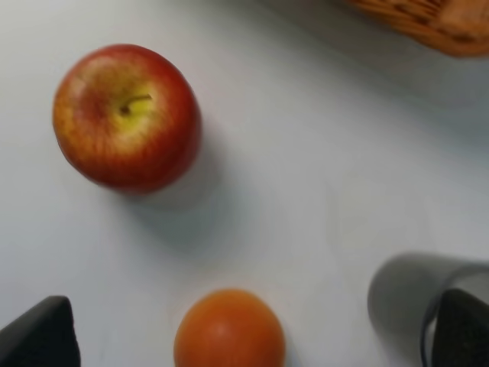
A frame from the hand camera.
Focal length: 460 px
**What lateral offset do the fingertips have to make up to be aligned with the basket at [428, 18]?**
11.1 cm right.

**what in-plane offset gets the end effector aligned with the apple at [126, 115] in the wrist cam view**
5.9 cm left and 1.5 cm up.

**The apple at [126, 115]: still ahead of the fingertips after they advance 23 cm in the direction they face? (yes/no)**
No.

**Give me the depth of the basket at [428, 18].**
27.8 cm.

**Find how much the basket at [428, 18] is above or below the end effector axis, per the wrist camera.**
5.7 cm up.

